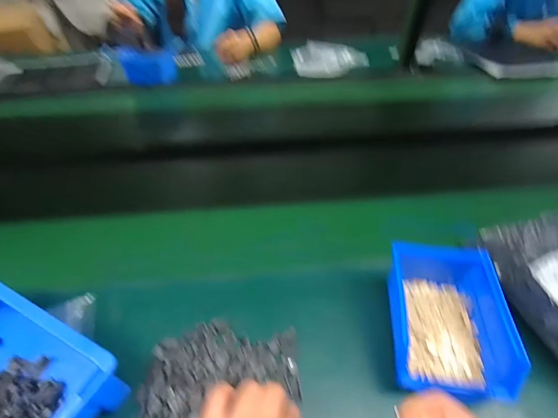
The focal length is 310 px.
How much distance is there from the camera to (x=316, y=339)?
13.98 inches

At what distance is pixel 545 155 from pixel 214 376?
2.748 ft

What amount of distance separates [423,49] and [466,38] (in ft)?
0.964

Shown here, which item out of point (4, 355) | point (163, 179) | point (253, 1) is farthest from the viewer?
point (253, 1)

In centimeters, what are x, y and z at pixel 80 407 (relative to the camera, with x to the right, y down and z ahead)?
(-16.3, 16.4, 25.3)

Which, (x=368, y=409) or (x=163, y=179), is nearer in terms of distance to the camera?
(x=368, y=409)

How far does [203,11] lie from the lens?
45.21 inches

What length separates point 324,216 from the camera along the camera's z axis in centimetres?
71.3

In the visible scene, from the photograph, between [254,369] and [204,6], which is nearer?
[254,369]

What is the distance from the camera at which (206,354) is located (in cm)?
33.5

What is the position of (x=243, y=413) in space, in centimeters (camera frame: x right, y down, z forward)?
(-2.6, 15.1, 22.3)

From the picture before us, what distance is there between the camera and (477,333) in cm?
33.4

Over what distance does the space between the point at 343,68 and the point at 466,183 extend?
0.499 meters

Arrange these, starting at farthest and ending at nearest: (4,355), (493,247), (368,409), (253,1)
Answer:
(253,1) → (493,247) → (4,355) → (368,409)

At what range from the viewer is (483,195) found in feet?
1.906

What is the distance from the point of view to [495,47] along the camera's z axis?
1219 mm

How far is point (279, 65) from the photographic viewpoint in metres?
0.980

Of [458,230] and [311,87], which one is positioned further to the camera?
[311,87]

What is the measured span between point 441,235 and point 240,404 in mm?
481

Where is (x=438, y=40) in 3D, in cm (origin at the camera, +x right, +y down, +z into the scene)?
(54.8, -57.8, 105.0)

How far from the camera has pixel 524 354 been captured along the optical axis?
0.893 ft

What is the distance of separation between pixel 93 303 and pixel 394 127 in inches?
24.63

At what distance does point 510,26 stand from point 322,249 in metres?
1.204
